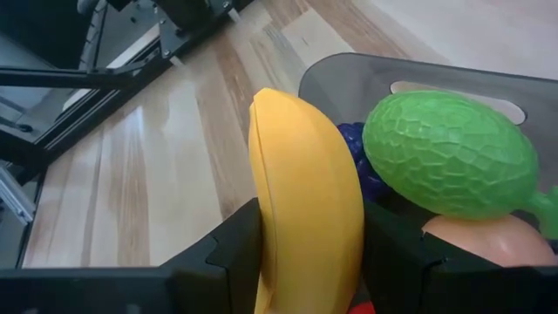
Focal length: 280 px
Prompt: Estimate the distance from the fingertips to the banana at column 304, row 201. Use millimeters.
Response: About 27 millimeters from the banana at column 304, row 201.

